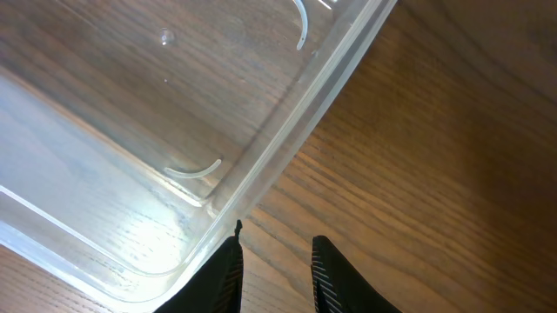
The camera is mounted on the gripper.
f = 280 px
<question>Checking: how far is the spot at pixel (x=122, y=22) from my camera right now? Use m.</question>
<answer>Roughly 0.184 m.</answer>
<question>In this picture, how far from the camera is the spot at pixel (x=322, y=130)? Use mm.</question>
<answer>Depth: 195 mm.</answer>
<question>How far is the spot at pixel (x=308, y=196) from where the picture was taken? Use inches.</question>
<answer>7.8 in from the camera.</answer>
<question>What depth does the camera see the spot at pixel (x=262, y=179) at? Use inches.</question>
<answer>Estimated at 7.8 in.</answer>
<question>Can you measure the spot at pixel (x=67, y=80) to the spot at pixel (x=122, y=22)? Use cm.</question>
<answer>I'd say 5.4 cm.</answer>
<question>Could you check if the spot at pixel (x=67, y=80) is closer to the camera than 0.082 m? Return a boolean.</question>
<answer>false</answer>
